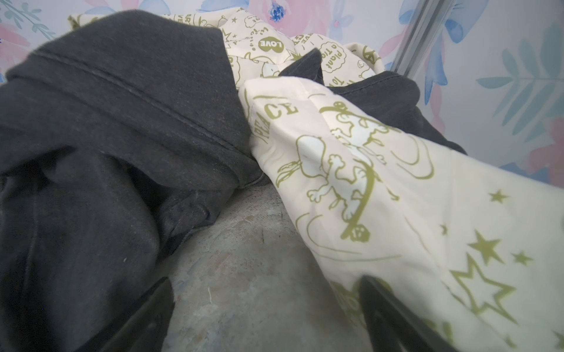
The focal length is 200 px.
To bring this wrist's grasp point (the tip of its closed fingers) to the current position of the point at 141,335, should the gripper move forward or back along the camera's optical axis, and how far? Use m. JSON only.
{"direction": "back", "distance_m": 0.023}

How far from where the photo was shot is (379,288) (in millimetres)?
81

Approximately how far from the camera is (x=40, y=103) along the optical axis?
0.089 m

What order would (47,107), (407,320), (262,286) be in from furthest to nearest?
(262,286) > (47,107) > (407,320)

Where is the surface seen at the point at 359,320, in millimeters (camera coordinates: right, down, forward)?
(46, 68, 98)

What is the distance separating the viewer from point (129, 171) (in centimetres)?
11.8

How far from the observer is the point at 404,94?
0.213 meters

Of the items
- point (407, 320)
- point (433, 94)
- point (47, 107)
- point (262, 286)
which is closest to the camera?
point (407, 320)

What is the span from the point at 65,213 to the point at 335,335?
185 mm

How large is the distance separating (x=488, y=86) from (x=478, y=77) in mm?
20

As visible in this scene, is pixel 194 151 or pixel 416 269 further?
pixel 194 151

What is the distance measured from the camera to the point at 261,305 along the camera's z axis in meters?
0.149

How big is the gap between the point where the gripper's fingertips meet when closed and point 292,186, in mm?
52

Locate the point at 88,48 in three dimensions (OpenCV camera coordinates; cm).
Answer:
(-9.1, -6.2, 10.1)

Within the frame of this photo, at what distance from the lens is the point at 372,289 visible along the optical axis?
8.4 cm

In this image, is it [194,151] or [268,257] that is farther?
[268,257]

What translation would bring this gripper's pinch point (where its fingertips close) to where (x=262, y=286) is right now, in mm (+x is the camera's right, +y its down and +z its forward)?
(-3, 32, 63)

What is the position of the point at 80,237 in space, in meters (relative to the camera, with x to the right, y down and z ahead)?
(-0.111, 0.034, 0.117)

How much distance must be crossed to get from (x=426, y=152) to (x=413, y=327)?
3.35 inches

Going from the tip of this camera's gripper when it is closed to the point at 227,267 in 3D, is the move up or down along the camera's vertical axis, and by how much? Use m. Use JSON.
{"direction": "down", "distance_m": 0.022}

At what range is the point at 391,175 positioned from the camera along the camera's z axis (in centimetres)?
9.6

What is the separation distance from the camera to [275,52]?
0.226 m

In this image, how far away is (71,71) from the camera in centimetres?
9.5

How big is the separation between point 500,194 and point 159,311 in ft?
0.556

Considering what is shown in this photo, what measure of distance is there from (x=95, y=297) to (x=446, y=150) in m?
0.210

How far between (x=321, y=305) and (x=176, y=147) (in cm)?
14.5

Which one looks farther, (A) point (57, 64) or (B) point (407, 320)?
(A) point (57, 64)
